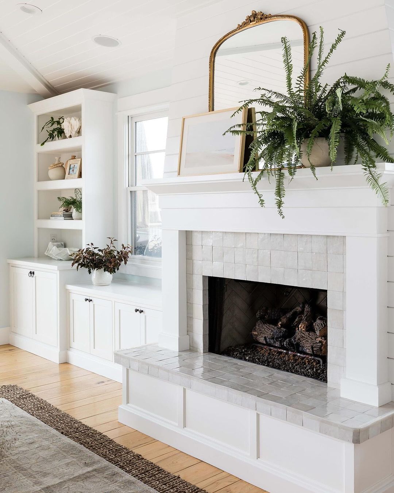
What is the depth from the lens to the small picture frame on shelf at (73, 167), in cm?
488.7
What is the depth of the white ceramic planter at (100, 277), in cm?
448.4
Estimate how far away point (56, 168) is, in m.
5.070
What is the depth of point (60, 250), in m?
4.961
